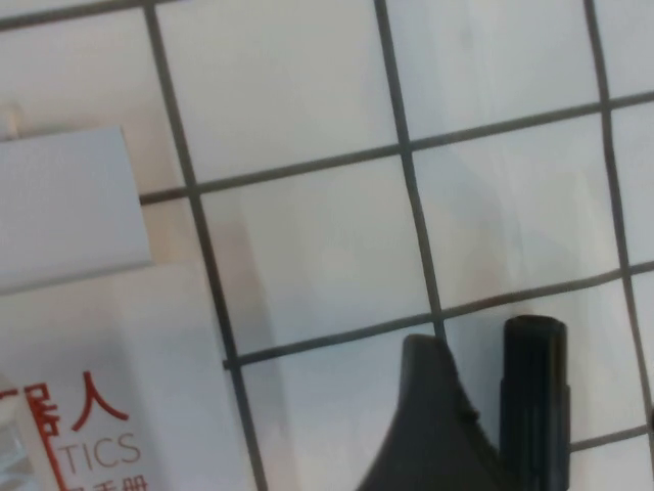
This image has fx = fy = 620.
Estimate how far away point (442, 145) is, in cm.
13.9
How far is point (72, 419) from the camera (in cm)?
12.5
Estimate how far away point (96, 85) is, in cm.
12.8
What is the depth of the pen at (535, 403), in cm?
13.5
